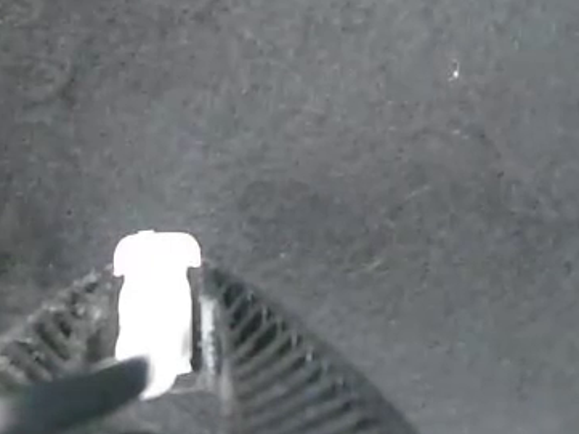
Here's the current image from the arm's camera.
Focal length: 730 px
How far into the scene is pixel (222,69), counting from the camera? About 0.152 m.
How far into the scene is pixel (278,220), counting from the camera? About 0.163 m.
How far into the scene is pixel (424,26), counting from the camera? About 0.156 m.
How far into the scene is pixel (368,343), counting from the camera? About 0.175 m.
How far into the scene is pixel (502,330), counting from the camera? About 0.179 m.
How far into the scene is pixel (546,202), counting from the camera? About 0.171 m.
